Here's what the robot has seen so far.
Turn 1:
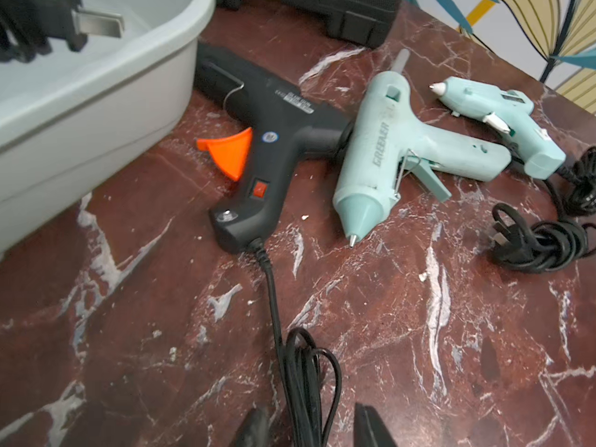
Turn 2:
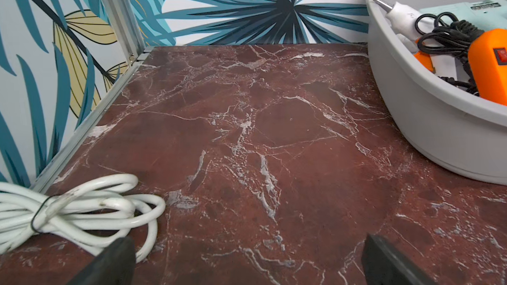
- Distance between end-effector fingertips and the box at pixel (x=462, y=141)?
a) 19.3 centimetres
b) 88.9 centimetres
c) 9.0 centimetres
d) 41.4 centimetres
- a)
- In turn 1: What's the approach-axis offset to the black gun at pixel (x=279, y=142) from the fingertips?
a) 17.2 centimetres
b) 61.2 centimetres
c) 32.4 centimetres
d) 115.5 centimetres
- a)
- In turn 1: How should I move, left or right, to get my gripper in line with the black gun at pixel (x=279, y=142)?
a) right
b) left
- b)
